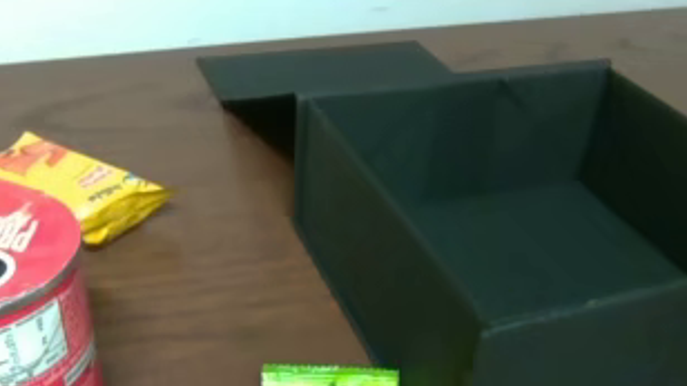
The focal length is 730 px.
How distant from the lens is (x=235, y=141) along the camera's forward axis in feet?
1.63

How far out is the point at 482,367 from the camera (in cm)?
25.1

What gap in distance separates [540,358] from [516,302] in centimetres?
11.4

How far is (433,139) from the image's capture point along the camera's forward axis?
0.43 metres

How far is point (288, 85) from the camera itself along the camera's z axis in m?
0.57

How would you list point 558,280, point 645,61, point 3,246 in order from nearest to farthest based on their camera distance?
1. point 3,246
2. point 558,280
3. point 645,61

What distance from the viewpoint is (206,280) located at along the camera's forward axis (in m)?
0.37

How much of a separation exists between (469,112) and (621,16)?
1.444 ft

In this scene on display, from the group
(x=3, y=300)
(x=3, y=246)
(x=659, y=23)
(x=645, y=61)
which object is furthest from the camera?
(x=659, y=23)

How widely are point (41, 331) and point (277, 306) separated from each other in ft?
0.50

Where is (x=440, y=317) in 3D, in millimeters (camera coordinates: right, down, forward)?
(36, 47, 267)

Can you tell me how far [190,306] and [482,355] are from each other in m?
0.16

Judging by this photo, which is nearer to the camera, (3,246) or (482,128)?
(3,246)

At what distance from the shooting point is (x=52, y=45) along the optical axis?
0.60m

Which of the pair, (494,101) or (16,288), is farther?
(494,101)

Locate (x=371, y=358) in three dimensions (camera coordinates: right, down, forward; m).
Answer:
(0.013, 0.077, 0.333)

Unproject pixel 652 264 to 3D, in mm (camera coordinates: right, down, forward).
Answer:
(176, 41, 413)

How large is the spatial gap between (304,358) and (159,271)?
0.10m

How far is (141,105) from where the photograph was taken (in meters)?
0.53

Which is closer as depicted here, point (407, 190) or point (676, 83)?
point (407, 190)

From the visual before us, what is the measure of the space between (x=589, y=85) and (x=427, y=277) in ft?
0.75

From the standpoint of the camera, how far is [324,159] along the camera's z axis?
35.7cm

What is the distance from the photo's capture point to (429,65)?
62.6 cm
